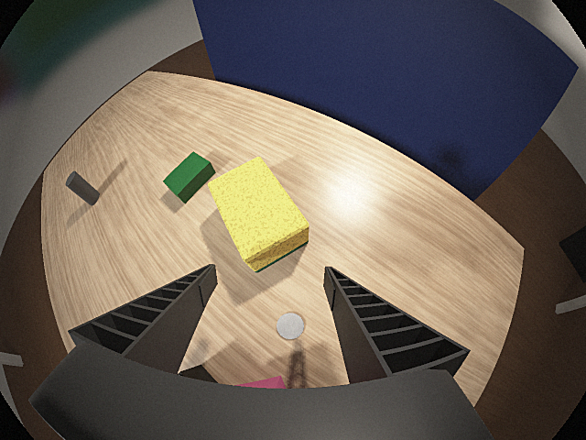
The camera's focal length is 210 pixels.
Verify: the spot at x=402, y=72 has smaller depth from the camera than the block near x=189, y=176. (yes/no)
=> no
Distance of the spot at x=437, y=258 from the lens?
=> 17.7 cm
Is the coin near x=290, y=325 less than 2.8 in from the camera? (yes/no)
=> no
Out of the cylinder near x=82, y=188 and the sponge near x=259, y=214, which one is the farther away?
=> the cylinder
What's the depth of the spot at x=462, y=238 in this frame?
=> 18.3 cm
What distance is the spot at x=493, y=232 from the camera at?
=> 18.2 cm
